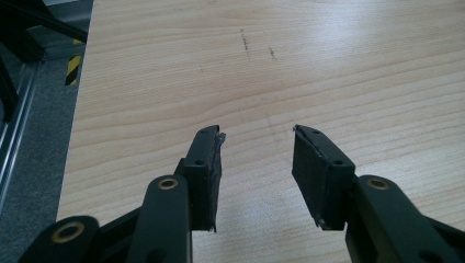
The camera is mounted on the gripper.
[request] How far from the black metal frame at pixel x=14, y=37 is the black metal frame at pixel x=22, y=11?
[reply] About 0.134 metres
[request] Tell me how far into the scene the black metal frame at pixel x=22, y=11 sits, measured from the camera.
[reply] About 0.940 metres
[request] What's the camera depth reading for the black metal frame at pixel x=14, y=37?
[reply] About 1.002 metres
